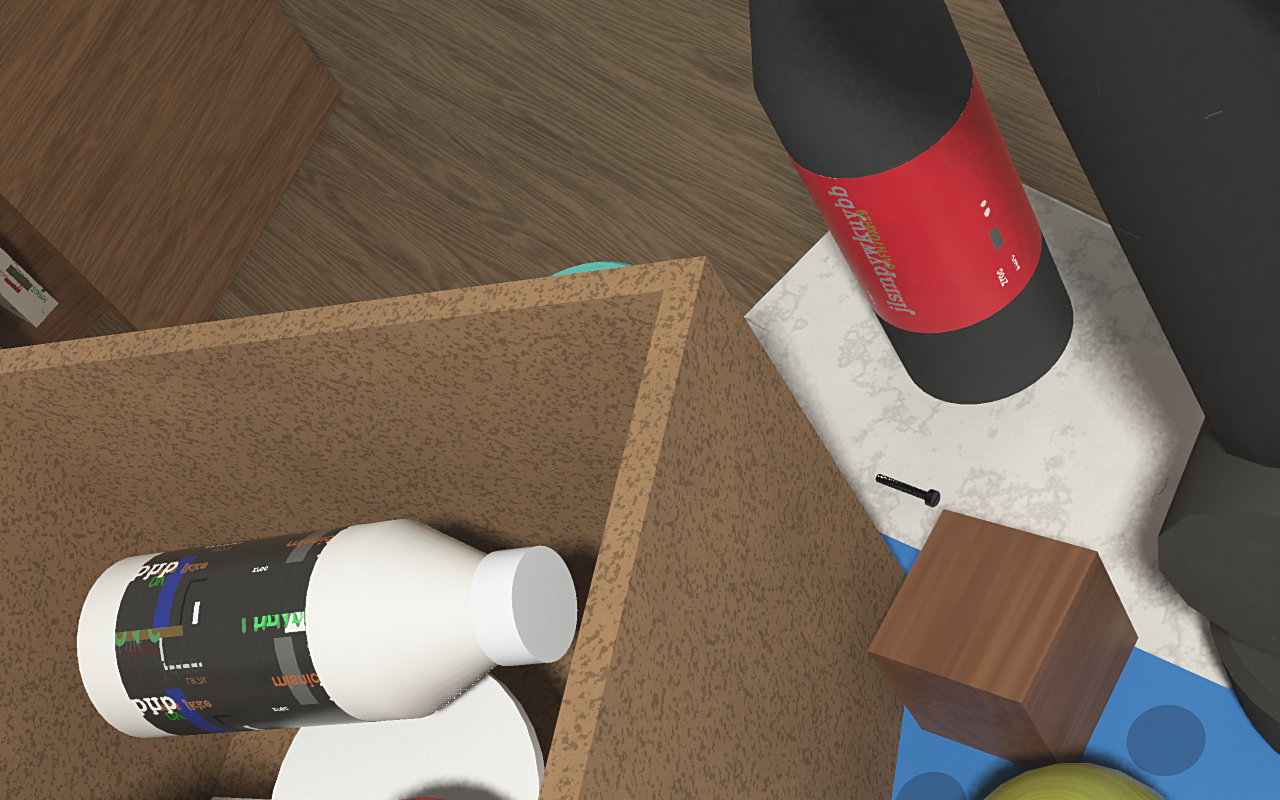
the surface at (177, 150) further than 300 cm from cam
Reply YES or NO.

NO

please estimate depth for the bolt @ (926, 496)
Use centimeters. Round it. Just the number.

61

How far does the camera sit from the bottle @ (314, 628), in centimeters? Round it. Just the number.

49

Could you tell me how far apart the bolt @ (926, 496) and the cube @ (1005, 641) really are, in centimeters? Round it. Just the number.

10

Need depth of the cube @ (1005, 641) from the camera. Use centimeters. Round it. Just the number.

51

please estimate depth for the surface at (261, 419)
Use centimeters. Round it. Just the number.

56

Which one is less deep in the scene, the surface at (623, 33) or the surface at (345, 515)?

surface at (345, 515)

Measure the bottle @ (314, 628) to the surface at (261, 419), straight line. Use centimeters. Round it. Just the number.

10

